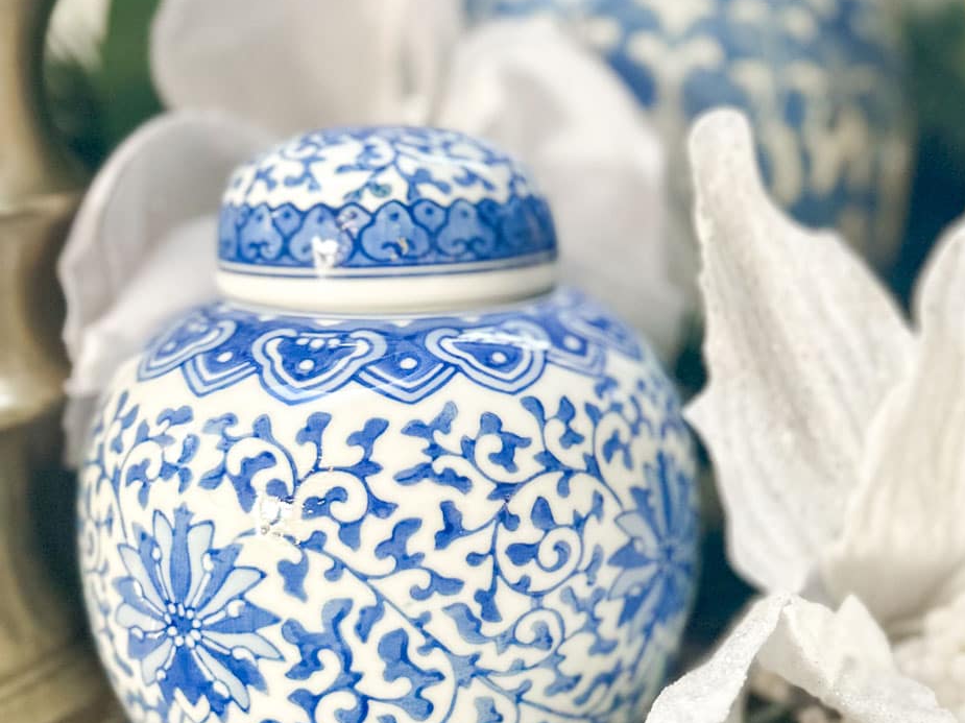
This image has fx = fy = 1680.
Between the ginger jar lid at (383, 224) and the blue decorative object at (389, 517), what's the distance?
6.5 cm
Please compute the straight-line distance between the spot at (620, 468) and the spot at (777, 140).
17.0 cm
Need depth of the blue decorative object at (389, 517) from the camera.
34.3 cm
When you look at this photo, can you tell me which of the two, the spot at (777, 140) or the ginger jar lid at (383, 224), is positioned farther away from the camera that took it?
the spot at (777, 140)
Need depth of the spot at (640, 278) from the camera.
48.2 cm
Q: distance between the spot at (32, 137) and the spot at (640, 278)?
16.7 cm
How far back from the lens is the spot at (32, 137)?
41.7 cm
